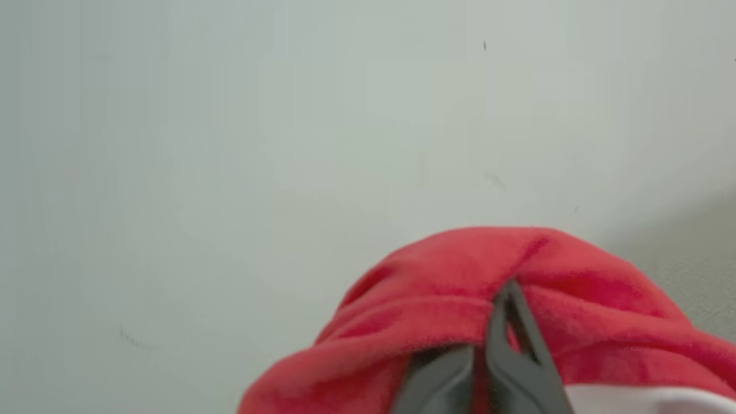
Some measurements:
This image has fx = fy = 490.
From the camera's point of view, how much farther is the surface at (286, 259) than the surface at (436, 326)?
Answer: 45.4 cm.
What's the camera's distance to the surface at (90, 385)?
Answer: 50.1 cm.
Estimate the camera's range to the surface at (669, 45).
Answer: 69.5 cm.
